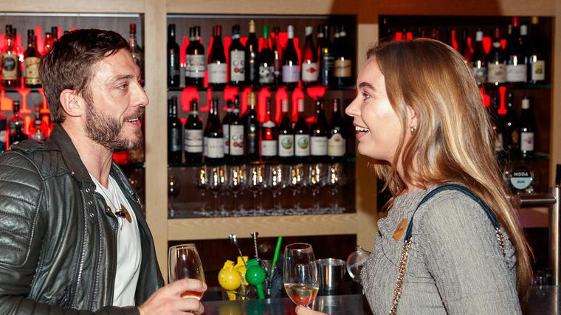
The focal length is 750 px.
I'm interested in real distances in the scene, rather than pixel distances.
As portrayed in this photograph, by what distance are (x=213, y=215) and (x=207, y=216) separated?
0.04 metres

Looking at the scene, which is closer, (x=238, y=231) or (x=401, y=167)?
(x=401, y=167)

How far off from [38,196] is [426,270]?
721mm

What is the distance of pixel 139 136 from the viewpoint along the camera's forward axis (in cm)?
173

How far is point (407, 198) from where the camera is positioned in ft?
4.68

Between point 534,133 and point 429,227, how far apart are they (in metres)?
3.20

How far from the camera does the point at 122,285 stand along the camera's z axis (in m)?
1.60

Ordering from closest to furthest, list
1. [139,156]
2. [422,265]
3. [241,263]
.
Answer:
[422,265]
[241,263]
[139,156]

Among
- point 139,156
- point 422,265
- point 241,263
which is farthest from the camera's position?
point 139,156

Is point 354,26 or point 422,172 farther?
point 354,26

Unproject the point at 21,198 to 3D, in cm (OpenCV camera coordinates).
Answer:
(-48, 8, 137)

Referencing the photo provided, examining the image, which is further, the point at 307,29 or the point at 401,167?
the point at 307,29

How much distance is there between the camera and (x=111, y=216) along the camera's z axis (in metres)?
1.54

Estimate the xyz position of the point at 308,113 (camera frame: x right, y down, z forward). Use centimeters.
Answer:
(15, -25, 418)

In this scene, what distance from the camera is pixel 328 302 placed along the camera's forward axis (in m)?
2.22

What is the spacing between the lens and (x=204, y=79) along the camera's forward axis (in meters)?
3.84

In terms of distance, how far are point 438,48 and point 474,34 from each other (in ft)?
10.1

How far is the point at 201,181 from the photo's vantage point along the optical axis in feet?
12.6

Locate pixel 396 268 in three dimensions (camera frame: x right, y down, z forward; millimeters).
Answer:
(206, 198, 1357)

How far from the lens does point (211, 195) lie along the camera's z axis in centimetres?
406

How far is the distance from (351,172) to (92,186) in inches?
103

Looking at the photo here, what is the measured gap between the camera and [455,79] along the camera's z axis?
1386mm

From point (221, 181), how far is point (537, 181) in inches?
71.0
